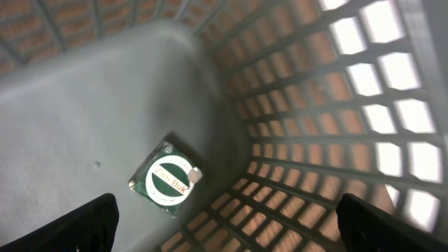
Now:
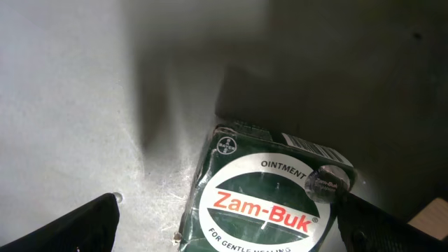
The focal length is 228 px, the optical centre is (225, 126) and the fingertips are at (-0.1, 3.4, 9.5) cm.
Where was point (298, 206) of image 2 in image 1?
[183, 181]
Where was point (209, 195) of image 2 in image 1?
[154, 167]
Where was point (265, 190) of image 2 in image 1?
[174, 172]
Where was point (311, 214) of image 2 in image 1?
[187, 186]
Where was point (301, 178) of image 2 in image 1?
[187, 170]
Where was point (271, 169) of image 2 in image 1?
[179, 164]
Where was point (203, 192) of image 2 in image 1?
[152, 165]
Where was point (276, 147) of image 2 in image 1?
[183, 156]
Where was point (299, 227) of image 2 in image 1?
[181, 190]
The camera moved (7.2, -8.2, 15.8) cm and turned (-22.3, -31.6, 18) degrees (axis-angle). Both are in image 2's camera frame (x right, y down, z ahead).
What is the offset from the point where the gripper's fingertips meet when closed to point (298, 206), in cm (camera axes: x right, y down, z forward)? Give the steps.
Match in image 1: (183, 181)
Lens distortion: small
Without the rotation = (183, 181) rotated by (22.3, 31.6, -18) degrees = (318, 80)
Shift in y = 80 − 206 = -126 px
Pixels from centre = 80 − 126 = -46 px
Depth = (focal length × move down − pixels from centre × move ahead) / shift = (228 × (-8.2) − (-46) × 15.8) / (-126) = (-1869.6 − (-726.8)) / (-126) = -1142.8 / (-126) = 9.1 cm
Right of the camera = (x − centre x) × depth / focal length = (298 − 225) × 9.1 / 228 = 2.9 cm
Down from the camera = (y − centre y) × depth / focal length = (206 − 126) × 9.1 / 228 = 3.2 cm
Offset = (right, down, depth) − fingertips = (2.9, 3.2, 9.1) − (-0.1, 3.4, 9.5) = (3.0, -0.2, -0.4) cm
Would the fingertips close on that exact spot? maybe
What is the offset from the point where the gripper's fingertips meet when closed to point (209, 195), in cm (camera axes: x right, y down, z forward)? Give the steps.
Match in image 1: (154, 167)
Lens distortion: small
Without the rotation = (154, 167) rotated by (22.3, 31.6, -18) degrees = (284, 76)
Shift in y = 76 − 195 = -119 px
Pixels from centre = 76 − 126 = -50 px
Depth = (focal length × move down − pixels from centre × move ahead) / shift = (228 × (-8.2) − (-50) × 15.8) / (-119) = (-1869.6 − (-790)) / (-119) = -1079.6 / (-119) = 9.1 cm
Right of the camera = (x − centre x) × depth / focal length = (209 − 225) × 9.1 / 228 = -0.6 cm
Down from the camera = (y − centre y) × depth / focal length = (195 − 126) × 9.1 / 228 = 2.8 cm
Offset = (right, down, depth) − fingertips = (-0.6, 2.8, 9.1) − (-0.1, 3.4, 9.5) = (-0.5, -0.6, -0.4) cm
Would the fingertips close on that exact spot? yes
